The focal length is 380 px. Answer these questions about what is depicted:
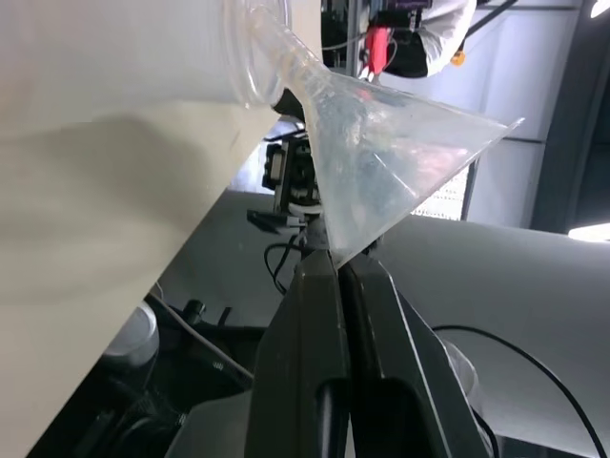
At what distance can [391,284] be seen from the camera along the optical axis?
7.2cm

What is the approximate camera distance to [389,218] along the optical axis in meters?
0.091

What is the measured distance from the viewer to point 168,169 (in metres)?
0.255

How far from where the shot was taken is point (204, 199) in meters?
0.308

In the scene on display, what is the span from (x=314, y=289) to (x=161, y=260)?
0.227 m

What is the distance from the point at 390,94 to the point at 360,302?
0.245 feet

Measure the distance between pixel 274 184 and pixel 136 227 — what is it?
125 millimetres

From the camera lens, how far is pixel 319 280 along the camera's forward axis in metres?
0.072

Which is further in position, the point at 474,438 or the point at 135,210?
the point at 135,210

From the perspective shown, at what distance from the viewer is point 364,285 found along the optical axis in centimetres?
7.1

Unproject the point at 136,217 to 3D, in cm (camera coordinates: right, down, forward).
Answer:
(-10.5, -0.8, 23.7)

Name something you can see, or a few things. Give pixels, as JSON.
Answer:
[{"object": "clear funnel", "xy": [381, 154]}]

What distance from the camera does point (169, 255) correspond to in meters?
0.279

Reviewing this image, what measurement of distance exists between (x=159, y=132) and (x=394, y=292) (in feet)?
0.692

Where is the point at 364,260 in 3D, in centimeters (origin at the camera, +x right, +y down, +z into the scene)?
(1.3, 0.7, 8.2)

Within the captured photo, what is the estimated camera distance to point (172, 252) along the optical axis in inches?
11.11

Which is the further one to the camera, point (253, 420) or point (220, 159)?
point (220, 159)

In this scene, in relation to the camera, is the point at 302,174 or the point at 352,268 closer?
the point at 352,268
